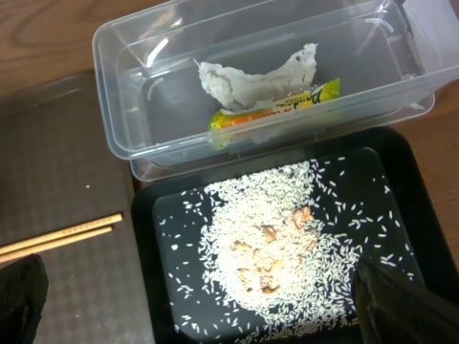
In this picture, the black tray at (380, 142) is left of the gripper or right?
1: right
2: left
Answer:
1
Which way should the end effector shift to line up with the white tissue at (239, 89), left or right?
1: left
2: right
Answer:
2
how far is the white tissue at (239, 89) in front of gripper along the direction its pointing
1: 0.26 m
2: 0.41 m
Answer:
1
Estimate the camera's range to the black tray at (380, 142).
1: 1.17 m
2: 0.60 m
3: 0.31 m
4: 0.16 m
Answer:
3
